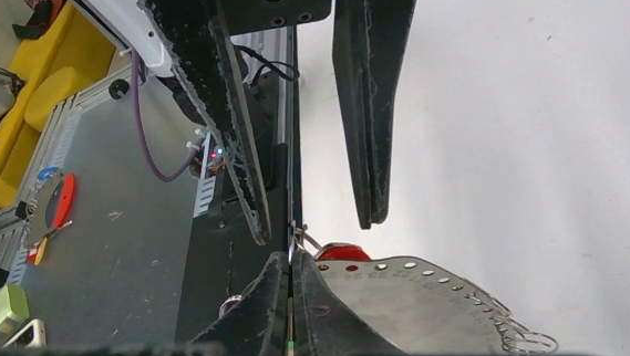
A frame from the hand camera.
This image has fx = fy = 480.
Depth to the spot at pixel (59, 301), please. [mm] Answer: 621
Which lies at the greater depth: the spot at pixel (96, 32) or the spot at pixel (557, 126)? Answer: spot at pixel (96, 32)
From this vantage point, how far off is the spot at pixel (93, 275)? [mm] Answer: 615
